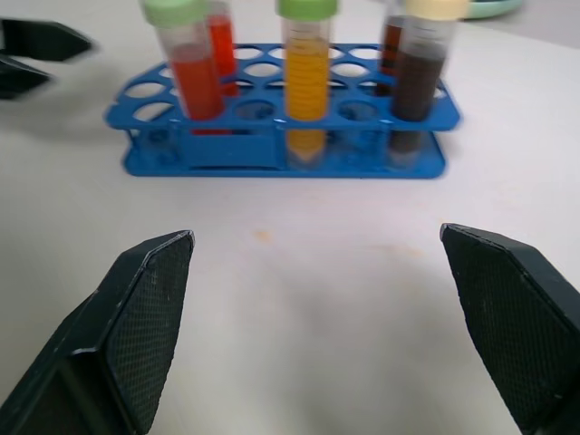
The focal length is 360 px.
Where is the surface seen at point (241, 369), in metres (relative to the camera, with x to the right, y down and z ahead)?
(-0.021, 0.072, 0.168)

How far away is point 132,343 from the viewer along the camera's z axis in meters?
0.064

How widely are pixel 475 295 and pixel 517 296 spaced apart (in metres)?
0.015

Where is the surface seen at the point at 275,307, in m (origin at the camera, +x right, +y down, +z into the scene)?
(-0.006, 0.048, 0.188)

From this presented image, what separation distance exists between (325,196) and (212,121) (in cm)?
9.2

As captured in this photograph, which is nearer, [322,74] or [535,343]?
[535,343]

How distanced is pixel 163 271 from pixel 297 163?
0.191 m

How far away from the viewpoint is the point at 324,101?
0.764 ft

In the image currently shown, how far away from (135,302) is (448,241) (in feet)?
0.264

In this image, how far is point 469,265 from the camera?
87mm

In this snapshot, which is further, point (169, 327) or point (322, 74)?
point (322, 74)

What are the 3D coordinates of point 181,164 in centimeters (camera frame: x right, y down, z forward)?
(-7.7, -3.9, 26.6)

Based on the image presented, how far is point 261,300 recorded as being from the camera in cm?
19.2

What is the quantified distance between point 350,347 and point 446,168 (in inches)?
6.43

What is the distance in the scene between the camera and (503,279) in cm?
7.4

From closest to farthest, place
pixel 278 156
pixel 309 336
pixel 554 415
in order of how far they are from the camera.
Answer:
pixel 554 415 → pixel 309 336 → pixel 278 156

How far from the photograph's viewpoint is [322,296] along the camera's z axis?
19.0cm

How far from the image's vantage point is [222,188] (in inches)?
10.23

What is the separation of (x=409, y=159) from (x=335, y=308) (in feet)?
0.419

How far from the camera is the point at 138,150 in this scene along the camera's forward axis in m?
0.278

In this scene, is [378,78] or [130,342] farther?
[378,78]

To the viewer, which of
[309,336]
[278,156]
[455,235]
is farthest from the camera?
[278,156]

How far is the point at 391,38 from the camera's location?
10.30 inches
